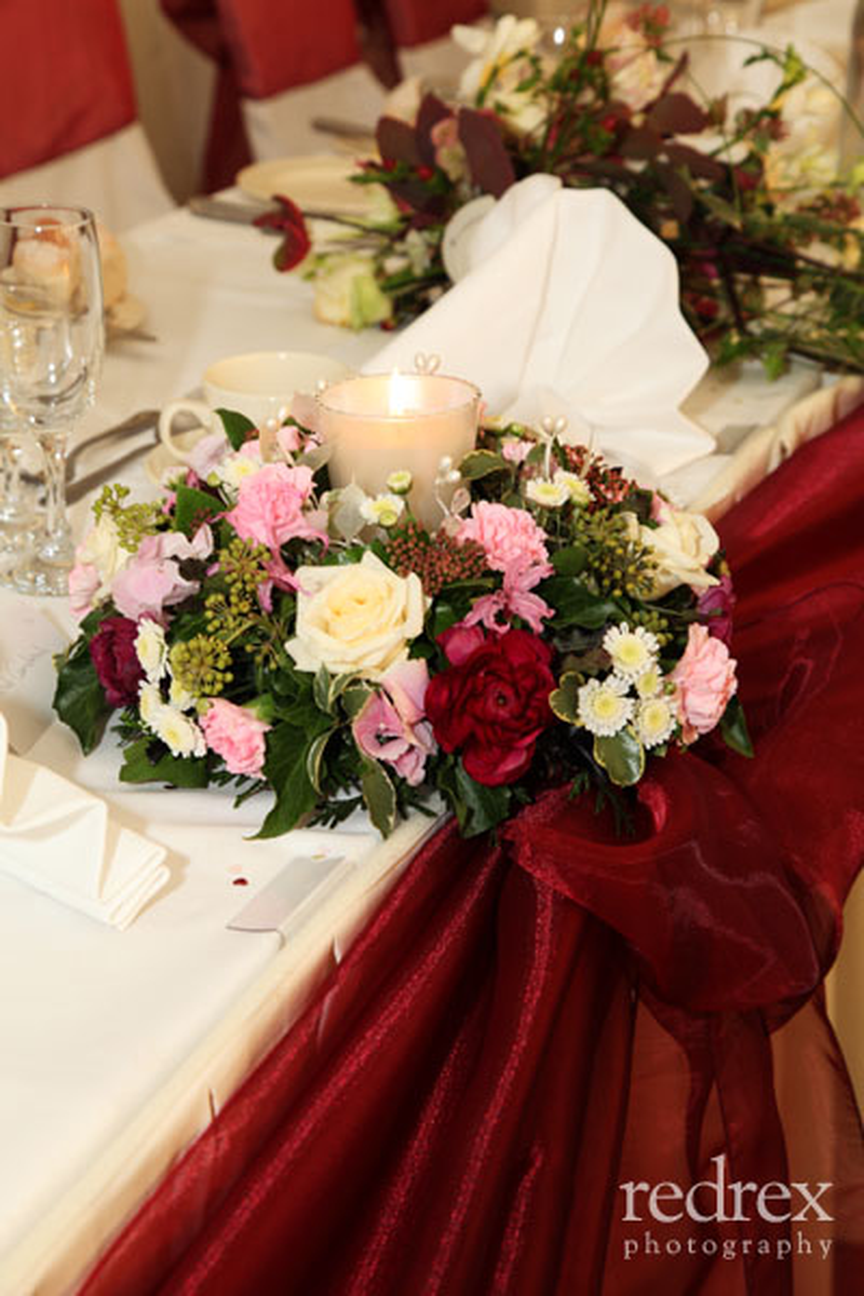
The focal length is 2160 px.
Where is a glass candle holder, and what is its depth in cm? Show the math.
Pixel: (398, 433)
Edges: (318, 424), (474, 441)
Apparent size = √((474 − 318)² + (441 − 424)²) = 157 px
Actual size ≈ 7.7 cm
Depth = focal length × actual size / apparent size = 2160 × 7.7 / 157 = 105.9 cm
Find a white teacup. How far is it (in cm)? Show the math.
Pixel: (247, 394)
Edges: (160, 430), (331, 357)
Apparent size = √((331 − 160)² + (430 − 357)²) = 186 px
Actual size ≈ 11.3 cm
Depth = focal length × actual size / apparent size = 2160 × 11.3 / 186 = 131.2 cm
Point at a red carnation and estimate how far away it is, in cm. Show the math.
Pixel: (491, 700)
Edges: (489, 787), (495, 636)
Apparent size = √((495 − 489)² + (787 − 636)²) = 151 px
Actual size ≈ 6.8 cm
Depth = focal length × actual size / apparent size = 2160 × 6.8 / 151 = 97.3 cm
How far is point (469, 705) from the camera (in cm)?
96.8
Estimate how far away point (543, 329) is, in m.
1.41
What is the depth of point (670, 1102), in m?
1.01
